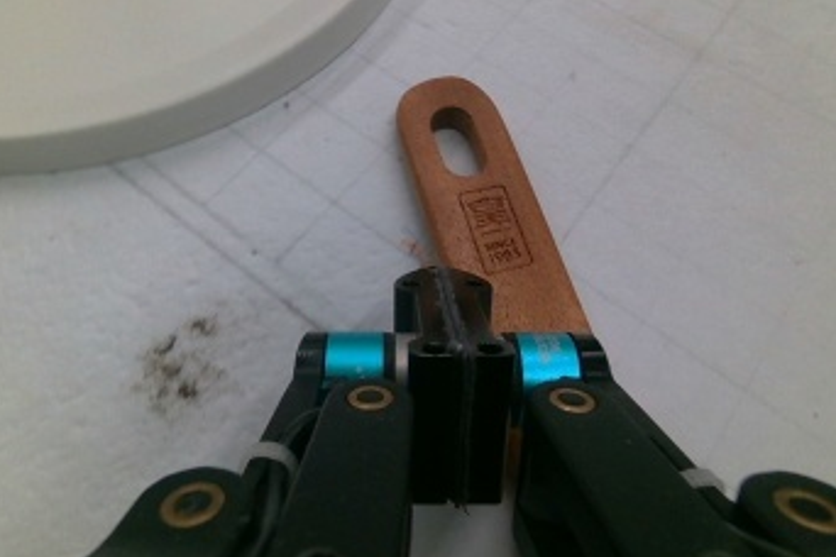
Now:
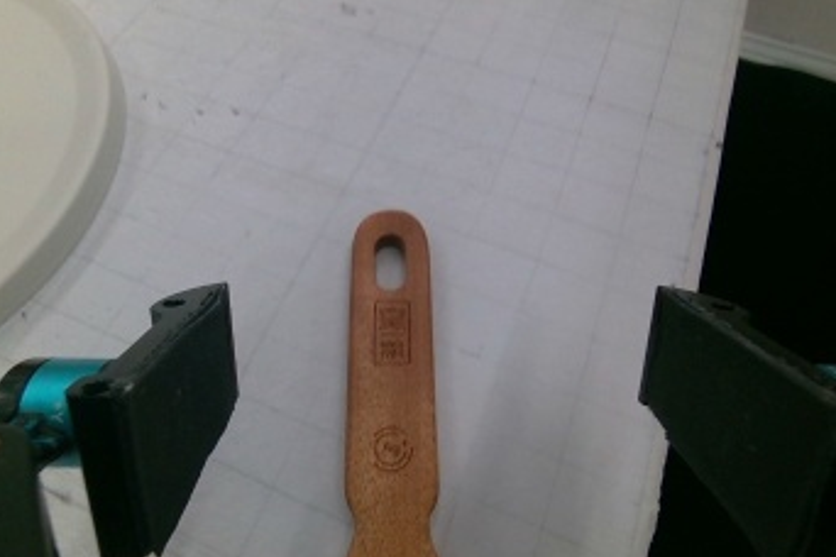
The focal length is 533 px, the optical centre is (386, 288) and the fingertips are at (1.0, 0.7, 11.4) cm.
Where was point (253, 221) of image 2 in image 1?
[580, 62]
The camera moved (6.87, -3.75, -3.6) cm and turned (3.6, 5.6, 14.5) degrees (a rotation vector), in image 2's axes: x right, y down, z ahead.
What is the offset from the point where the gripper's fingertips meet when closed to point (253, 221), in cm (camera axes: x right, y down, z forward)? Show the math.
Match in image 1: (580, 62)
Lens distortion: small
With the camera's turn undone = (580, 62) rotated by (-3.6, -5.6, -14.5) degrees = (464, 73)
Disparity in x = 464 − 253 = 211 px
Pixels from centre = 464 − 386 = 78 px
Depth = (focal length × move right − pixels from centre × move ahead) / disparity = (533 × 6.87 − 78 × (-3.6)) / 211 = (3661.71 − (-280.8)) / 211 = 3942.51 / 211 = 18.7 cm
Right of the camera = (x − centre x) × depth / focal length = (253 − 386) × 18.7 / 533 = -4.7 cm
Down from the camera = (y − centre y) × depth / focal length = (221 − 288) × 18.7 / 533 = -2.4 cm
Offset = (right, down, depth) − fingertips = (-4.7, -2.4, 18.7) − (1.0, 0.7, 11.4) = (-5.7, -3.1, 7.3) cm
Between the fingers? no
